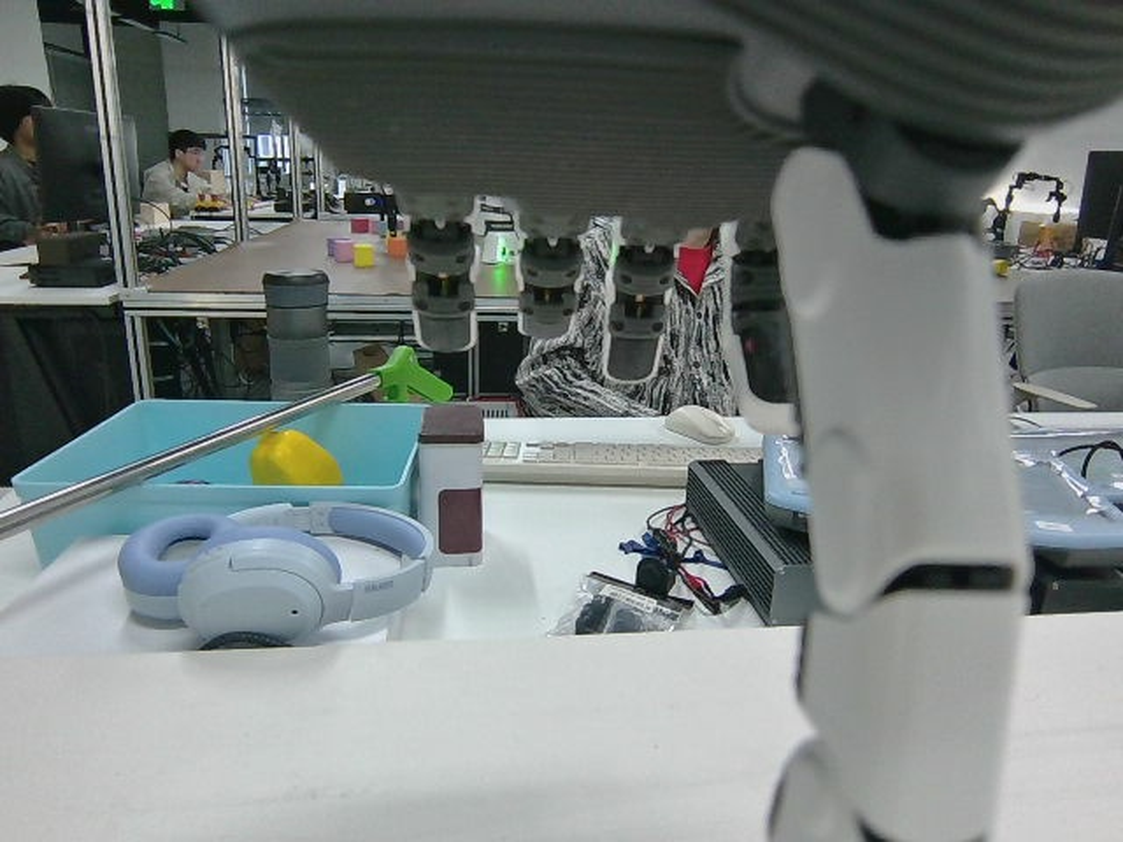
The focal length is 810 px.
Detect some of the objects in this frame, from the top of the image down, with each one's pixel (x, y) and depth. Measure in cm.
gray cylindrical container: [297, 300]; 95.3 cm
gray office chair: [1067, 323]; 215.6 cm
green plastic clamp: [400, 376]; 99.7 cm
white computer mouse: [699, 423]; 114.4 cm
light blue plastic bin: [374, 444]; 89.8 cm
yellow mango: [279, 456]; 78.4 cm
white keyboard: [655, 465]; 96.5 cm
blue headphones: [262, 570]; 48.0 cm
clear plastic bag: [602, 604]; 66.2 cm

